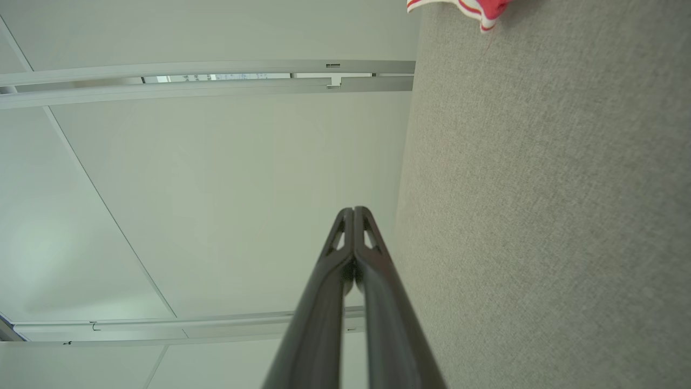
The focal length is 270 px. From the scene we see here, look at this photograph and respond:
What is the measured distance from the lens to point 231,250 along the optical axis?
3.317 feet

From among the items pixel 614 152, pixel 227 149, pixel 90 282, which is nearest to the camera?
pixel 614 152

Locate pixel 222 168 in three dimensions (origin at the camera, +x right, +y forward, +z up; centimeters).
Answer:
(-37.7, 81.9, 7.8)

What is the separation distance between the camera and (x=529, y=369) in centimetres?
18.3

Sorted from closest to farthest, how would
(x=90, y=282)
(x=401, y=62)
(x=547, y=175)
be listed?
(x=547, y=175) → (x=401, y=62) → (x=90, y=282)

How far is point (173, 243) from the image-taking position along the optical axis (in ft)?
3.223

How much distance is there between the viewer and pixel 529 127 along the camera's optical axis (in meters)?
0.167

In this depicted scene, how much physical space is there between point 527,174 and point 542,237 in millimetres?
41

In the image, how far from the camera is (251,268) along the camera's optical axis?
1068 mm

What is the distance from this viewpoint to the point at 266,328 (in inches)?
50.54

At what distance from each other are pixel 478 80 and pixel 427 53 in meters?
0.138

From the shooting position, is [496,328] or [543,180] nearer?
[543,180]

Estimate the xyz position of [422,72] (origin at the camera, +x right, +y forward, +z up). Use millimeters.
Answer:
(105, 354, 162)

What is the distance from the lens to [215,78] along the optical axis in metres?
0.679

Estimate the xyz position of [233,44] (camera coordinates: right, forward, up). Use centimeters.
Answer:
(-27.1, 64.1, 36.5)

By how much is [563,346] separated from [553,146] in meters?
0.120

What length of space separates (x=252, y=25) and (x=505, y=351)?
0.751m

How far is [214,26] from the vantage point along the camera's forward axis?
2.023ft

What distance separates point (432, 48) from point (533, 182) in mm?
221

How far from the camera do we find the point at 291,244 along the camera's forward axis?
1.006 m

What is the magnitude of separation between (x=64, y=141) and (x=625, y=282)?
115.9 cm

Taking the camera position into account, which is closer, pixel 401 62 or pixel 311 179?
pixel 401 62
